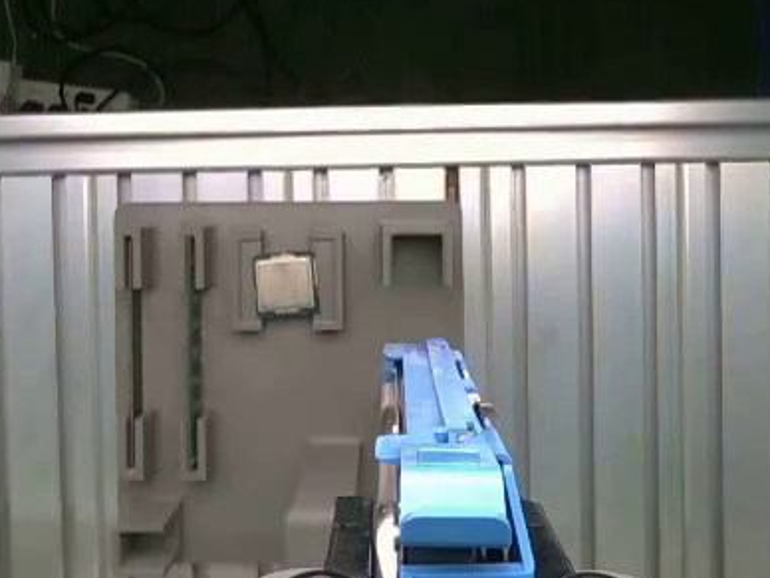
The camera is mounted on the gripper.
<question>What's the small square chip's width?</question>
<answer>3.5cm.</answer>
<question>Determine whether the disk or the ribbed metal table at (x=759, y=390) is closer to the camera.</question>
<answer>The disk.</answer>
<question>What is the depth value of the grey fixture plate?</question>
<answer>46.4cm.</answer>
